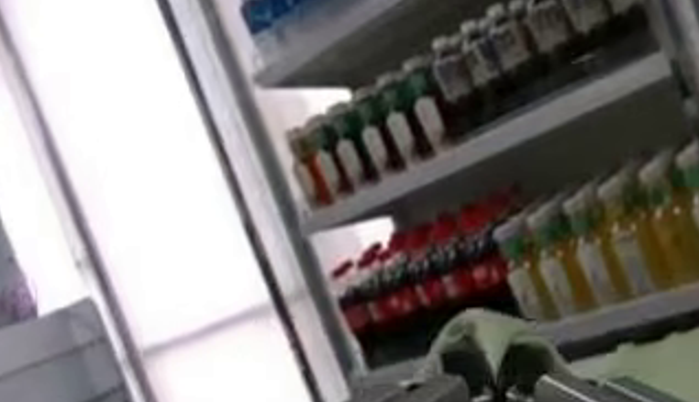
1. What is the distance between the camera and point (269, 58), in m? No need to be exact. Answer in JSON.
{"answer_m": 1.64}
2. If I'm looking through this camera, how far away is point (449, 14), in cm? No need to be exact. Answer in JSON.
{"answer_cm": 161}
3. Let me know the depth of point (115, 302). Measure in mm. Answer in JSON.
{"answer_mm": 3335}
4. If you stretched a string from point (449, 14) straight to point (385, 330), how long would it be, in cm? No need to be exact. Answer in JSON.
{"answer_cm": 70}
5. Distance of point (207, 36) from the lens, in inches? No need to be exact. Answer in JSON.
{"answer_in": 102}
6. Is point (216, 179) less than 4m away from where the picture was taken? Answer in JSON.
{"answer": true}
